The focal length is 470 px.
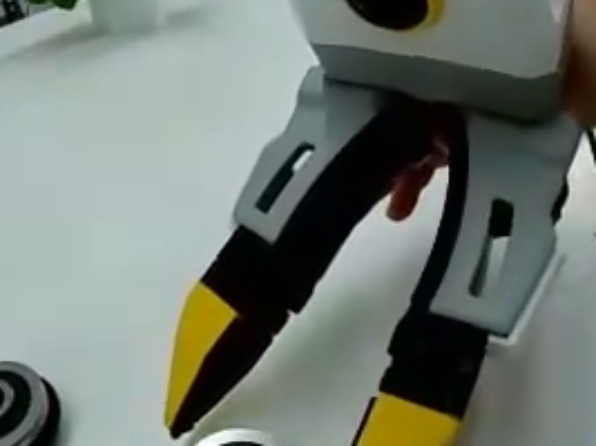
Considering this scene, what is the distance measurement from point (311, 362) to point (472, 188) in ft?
0.31

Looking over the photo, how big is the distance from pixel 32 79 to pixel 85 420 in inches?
20.31

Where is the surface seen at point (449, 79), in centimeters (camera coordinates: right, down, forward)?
(4.0, -3.8, 11.7)

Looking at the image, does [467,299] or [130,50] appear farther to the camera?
[130,50]

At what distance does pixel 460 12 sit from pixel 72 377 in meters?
0.18

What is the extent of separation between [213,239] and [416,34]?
0.16 meters

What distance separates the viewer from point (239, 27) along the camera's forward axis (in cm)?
67.7

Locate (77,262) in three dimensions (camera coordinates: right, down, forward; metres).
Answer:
(-0.112, 0.019, 0.222)

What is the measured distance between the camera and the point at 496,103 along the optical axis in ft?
0.38

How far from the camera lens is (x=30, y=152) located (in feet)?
1.09

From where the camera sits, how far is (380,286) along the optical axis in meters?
0.21

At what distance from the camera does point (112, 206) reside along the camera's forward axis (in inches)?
10.40

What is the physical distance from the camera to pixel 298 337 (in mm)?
187

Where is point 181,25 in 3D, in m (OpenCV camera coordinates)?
(-0.181, -0.322, 0.703)

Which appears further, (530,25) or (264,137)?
(264,137)

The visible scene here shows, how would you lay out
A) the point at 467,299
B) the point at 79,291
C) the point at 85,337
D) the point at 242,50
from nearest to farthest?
the point at 467,299, the point at 85,337, the point at 79,291, the point at 242,50

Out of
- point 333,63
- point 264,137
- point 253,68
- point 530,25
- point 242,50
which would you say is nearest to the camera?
point 530,25

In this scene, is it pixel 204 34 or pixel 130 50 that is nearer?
pixel 130 50

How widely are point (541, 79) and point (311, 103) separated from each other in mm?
76

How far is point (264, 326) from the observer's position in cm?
14.5

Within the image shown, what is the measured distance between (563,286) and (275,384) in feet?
0.51

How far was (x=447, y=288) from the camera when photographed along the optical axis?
0.368 feet

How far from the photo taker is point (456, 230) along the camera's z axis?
11.7 cm
